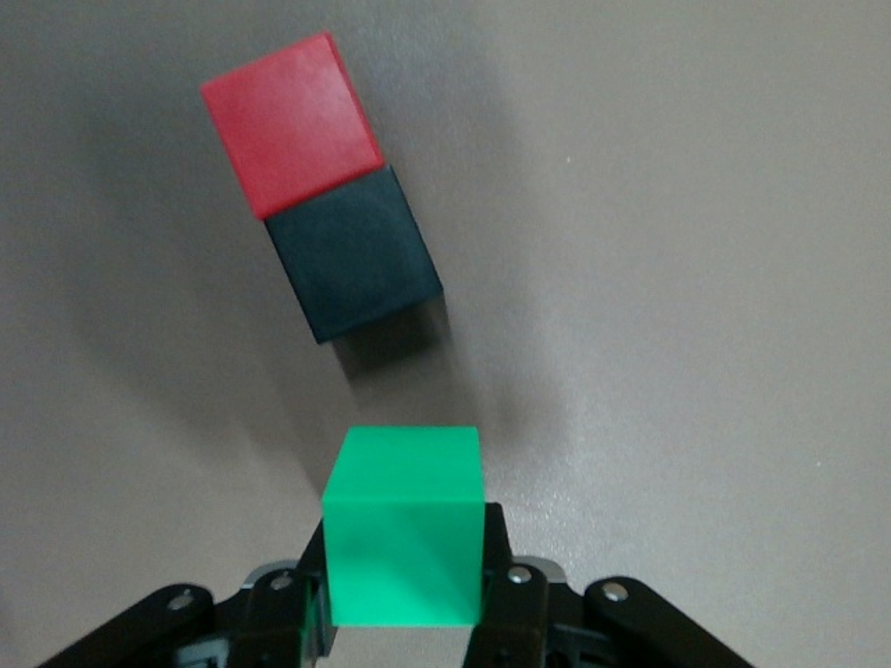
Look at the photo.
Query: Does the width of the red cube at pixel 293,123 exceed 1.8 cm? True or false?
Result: true
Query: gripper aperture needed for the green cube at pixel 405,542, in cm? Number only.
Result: 3.3
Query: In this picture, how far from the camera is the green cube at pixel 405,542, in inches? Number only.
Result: 4.4
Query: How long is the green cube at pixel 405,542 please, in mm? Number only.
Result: 47
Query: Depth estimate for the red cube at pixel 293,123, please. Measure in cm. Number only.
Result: 11.9
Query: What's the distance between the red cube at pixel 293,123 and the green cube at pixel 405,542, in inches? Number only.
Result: 3.7
